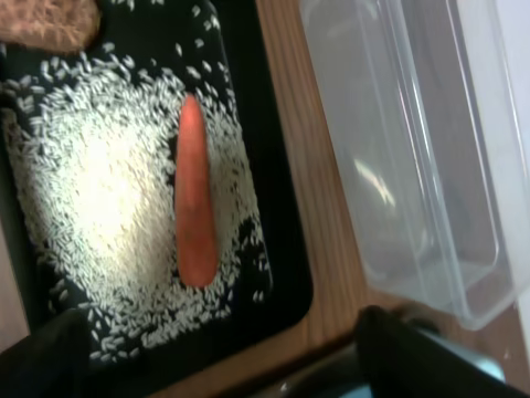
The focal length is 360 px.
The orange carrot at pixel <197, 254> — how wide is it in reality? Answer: 2.3 centimetres.
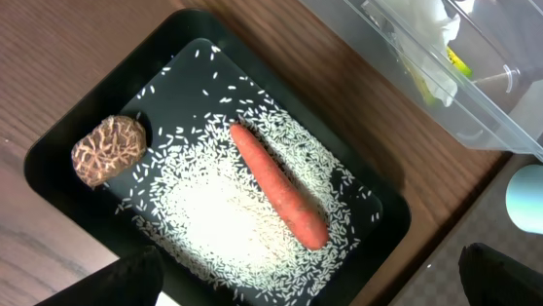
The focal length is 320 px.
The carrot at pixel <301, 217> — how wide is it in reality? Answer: 2.3 centimetres.
